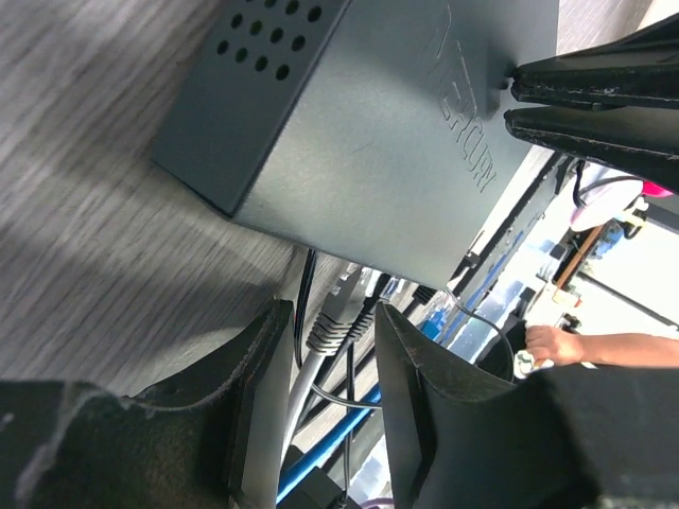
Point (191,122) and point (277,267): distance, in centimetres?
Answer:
That's roughly 6.7 cm.
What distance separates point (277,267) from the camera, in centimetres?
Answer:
Close to 13.5 cm.
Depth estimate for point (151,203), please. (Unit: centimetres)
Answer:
About 8.7 cm from the camera.
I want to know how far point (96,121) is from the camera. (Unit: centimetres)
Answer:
Close to 7.0 cm.
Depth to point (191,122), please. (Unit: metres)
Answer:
About 0.074 m from the camera.
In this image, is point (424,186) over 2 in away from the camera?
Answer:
yes
